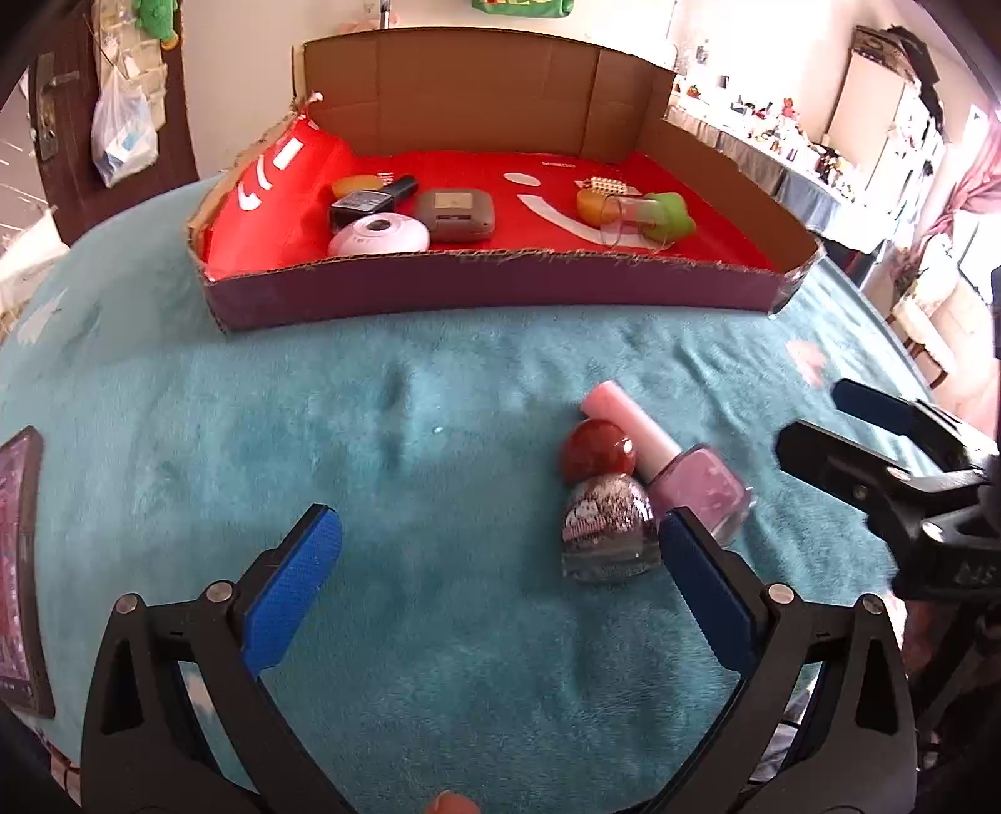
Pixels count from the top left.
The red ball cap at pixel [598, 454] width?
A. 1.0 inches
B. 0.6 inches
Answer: A
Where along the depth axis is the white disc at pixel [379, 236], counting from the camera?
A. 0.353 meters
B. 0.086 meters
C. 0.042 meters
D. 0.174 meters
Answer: D
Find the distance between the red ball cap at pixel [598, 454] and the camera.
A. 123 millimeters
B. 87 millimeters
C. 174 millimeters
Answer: A
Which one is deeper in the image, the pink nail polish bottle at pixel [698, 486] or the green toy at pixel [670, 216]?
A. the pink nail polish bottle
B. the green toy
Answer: B
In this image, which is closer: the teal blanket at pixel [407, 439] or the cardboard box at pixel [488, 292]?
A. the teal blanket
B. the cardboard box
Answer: A
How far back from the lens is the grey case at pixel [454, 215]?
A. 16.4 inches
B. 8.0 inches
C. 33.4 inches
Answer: B
